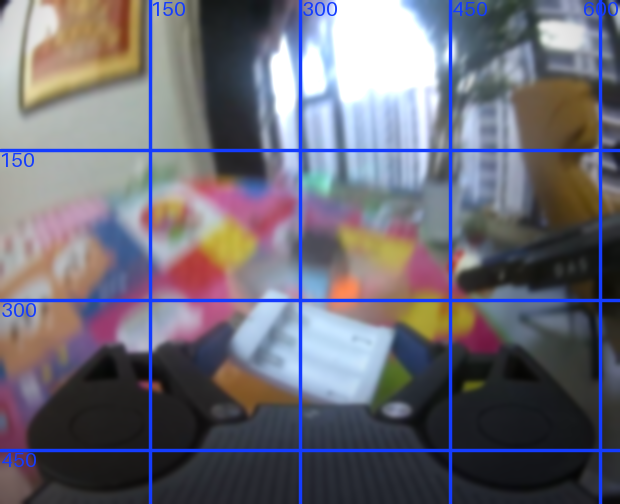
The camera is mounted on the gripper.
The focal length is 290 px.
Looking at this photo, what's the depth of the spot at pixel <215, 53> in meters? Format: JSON {"answer_m": 1.23}
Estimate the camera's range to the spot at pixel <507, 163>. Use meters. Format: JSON {"answer_m": 1.55}
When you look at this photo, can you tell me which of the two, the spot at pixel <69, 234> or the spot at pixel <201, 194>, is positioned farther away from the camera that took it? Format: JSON {"answer": "spot at pixel <201, 194>"}
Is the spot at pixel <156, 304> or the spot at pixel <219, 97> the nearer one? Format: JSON {"answer": "spot at pixel <156, 304>"}
